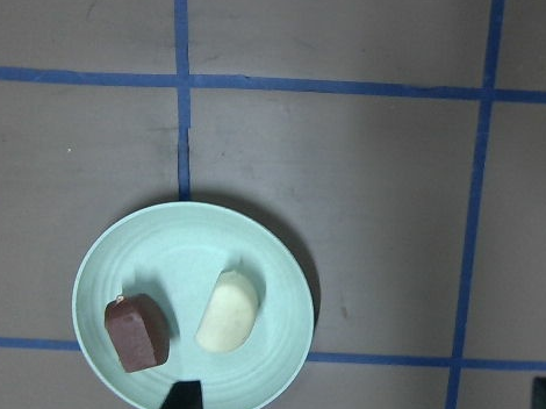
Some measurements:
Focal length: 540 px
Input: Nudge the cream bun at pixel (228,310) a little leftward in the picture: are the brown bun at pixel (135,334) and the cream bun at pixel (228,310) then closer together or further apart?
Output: closer together
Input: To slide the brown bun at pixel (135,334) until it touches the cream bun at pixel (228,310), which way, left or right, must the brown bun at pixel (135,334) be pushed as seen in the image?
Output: right
